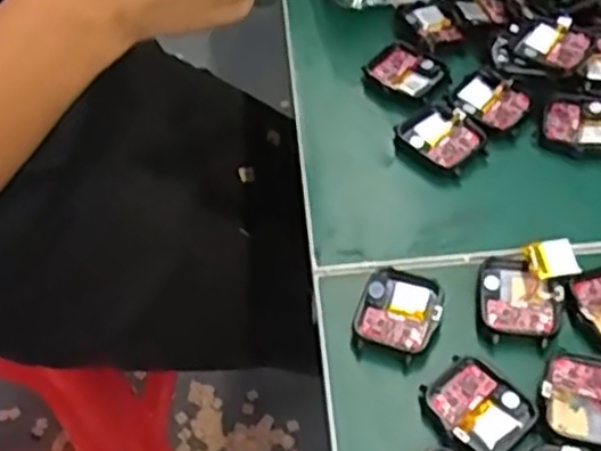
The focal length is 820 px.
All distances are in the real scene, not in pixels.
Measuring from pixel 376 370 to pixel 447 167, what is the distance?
12.6 cm

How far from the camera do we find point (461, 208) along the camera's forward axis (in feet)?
1.46

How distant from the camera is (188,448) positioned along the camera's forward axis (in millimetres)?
1105

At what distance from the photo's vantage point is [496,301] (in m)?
0.40

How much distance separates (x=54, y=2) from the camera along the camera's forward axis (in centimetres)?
39.4

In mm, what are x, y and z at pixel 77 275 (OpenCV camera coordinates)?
(-180, 40, 656)

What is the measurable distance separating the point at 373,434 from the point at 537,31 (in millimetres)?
256

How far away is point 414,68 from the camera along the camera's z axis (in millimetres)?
497

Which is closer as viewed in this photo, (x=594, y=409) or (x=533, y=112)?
(x=594, y=409)

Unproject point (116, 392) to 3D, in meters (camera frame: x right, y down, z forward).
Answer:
(-0.216, 0.196, 0.951)

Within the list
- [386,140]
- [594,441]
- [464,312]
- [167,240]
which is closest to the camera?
[594,441]

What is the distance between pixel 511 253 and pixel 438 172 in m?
0.07

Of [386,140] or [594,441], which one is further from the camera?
[386,140]

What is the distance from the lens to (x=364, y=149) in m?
0.47

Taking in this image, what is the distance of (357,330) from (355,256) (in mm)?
46

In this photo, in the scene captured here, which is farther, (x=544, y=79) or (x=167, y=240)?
(x=167, y=240)

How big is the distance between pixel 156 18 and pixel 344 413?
0.21 metres

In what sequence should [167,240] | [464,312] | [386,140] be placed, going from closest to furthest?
[464,312]
[386,140]
[167,240]

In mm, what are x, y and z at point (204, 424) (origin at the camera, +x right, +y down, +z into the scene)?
(-132, 273, 1121)

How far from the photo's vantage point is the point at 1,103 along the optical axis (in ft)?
1.36

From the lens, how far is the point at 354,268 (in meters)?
0.42

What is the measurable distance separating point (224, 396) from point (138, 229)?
0.55 metres

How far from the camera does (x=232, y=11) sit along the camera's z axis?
0.40m
